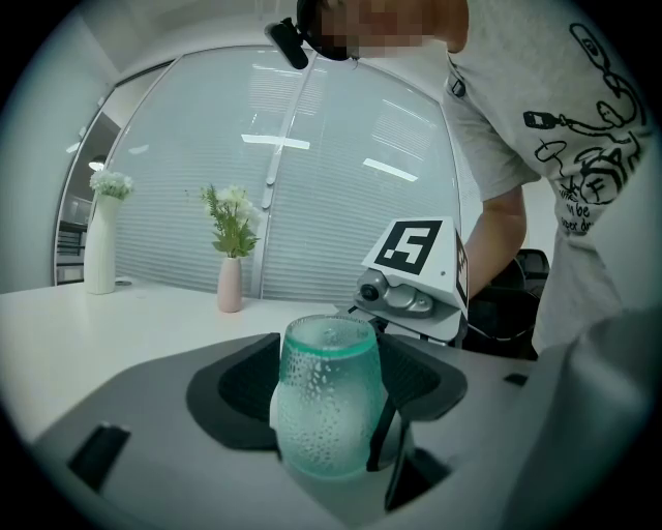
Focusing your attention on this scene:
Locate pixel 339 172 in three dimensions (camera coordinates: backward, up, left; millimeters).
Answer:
(-619, 389, -40)

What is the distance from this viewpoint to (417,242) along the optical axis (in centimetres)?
13.0

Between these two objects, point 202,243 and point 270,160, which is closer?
point 202,243

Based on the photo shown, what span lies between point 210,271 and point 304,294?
0.363m

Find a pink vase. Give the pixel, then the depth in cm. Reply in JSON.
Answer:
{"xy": [231, 286], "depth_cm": 32.0}

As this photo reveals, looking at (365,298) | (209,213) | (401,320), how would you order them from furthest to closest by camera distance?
(209,213)
(365,298)
(401,320)

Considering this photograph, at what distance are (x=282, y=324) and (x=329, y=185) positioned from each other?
1.790 feet

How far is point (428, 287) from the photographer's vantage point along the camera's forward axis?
10.3 centimetres

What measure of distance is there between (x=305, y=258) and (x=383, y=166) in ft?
1.910

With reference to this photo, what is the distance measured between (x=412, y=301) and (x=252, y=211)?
394 mm

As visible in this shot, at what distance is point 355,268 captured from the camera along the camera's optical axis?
0.632m

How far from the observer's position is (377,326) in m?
0.143

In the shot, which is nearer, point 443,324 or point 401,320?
point 443,324

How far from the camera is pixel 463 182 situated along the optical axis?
2.702ft

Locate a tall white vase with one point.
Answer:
[98,249]

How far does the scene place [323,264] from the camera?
1.967 ft

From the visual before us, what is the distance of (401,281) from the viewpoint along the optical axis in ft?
0.403

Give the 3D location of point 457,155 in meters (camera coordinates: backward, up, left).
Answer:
(-0.828, 0.791, -0.942)

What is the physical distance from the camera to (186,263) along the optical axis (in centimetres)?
46.3
